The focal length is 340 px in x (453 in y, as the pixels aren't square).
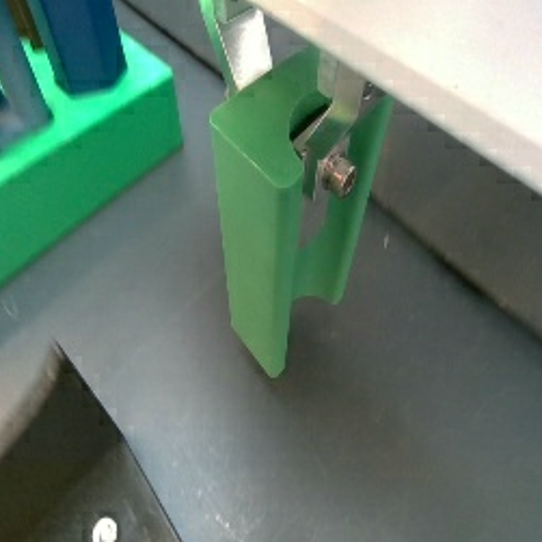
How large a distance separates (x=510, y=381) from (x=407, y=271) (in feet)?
0.25

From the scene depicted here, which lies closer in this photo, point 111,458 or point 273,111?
point 273,111

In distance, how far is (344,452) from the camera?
17.8 centimetres

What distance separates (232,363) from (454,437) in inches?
4.99

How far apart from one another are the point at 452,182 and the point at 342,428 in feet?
0.48

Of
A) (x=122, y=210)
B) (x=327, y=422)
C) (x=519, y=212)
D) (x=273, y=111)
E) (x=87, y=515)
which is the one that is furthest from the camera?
(x=122, y=210)

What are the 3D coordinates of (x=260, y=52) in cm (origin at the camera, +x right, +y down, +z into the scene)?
(-0.4, -6.4, 13.1)

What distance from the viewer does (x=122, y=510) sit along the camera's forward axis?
0.509 feet

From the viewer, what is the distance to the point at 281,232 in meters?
0.12

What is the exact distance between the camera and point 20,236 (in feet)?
0.70

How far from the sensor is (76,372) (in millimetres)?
129

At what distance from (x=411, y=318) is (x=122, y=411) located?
0.588 ft

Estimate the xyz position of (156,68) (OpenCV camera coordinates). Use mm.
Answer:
(-88, -117, 255)

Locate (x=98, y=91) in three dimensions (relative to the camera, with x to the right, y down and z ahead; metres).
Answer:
(-0.123, -0.096, 0.235)

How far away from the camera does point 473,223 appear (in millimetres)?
223

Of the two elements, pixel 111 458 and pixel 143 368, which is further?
pixel 143 368

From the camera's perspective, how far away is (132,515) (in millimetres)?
155

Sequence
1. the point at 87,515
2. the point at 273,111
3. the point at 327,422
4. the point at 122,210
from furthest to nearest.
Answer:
the point at 122,210 → the point at 327,422 → the point at 87,515 → the point at 273,111

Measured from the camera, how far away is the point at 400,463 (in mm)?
176

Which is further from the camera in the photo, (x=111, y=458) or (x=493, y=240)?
(x=493, y=240)

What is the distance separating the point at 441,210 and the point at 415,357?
8.1cm

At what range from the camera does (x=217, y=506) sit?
16.4 cm

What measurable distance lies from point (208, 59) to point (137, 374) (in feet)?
0.84
